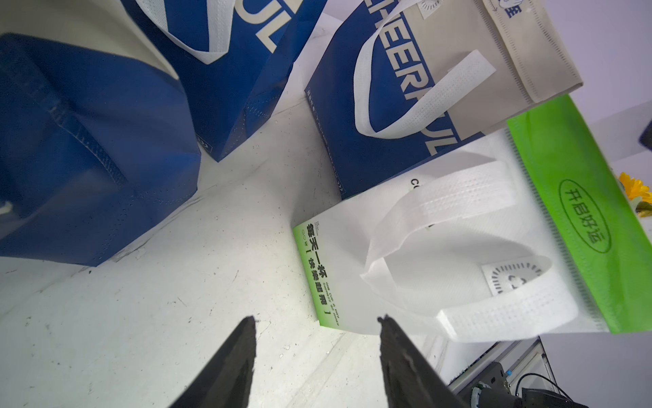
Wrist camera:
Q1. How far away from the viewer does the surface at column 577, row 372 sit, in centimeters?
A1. 53.1 cm.

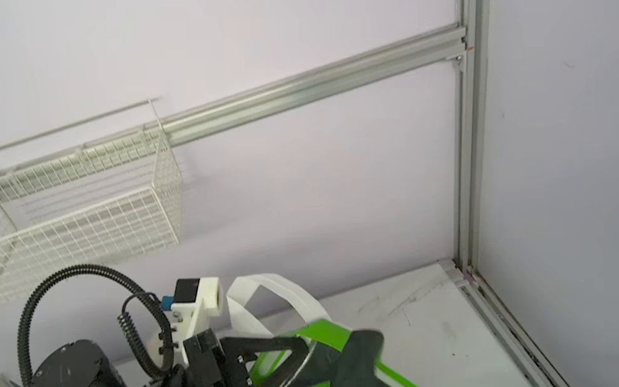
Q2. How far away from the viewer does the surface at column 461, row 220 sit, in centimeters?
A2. 78.1 cm.

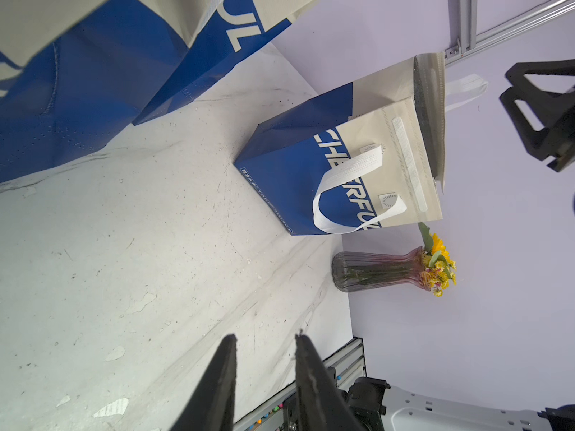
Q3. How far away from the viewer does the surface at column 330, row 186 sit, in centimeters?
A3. 34.5 cm.

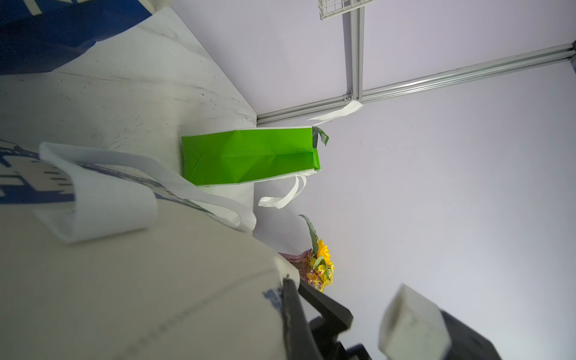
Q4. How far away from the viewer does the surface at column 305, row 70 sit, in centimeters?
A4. 63.8 cm.

